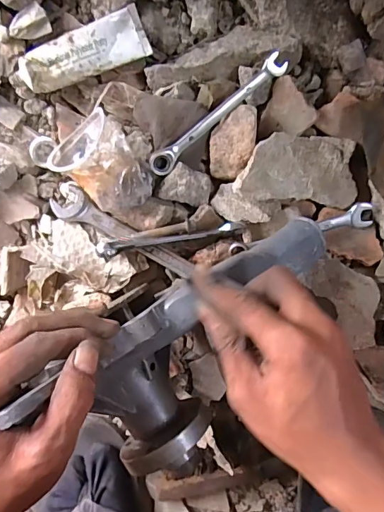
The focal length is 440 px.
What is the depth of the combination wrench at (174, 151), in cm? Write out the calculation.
Edges: (154, 174), (285, 60)
Real size across the view ≈ 16.3 cm
Size in the image = sqrt((285 - 154)^2 + (174 - 60)^2) = 174 px
Distance = focal length * real size / size in the image = 440 * 16.3 / 174 = 41.2 cm
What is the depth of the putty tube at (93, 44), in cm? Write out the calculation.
Edges: (20, 76), (143, 28)
Real size across the view ≈ 12.2 cm
Size in the image = sqrt((143 - 20)^2 + (76 - 28)^2) = 132 px
Distance = focal length * real size / size in the image = 440 * 12.2 / 132 = 40.7 cm
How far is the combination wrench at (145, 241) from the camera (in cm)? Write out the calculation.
Edges: (96, 251), (244, 227)
Real size across the view ≈ 14.6 cm
Size in the image = sqrt((244 - 96)^2 + (251 - 227)^2) = 150 px
Distance = focal length * real size / size in the image = 440 * 14.6 / 150 = 42.8 cm
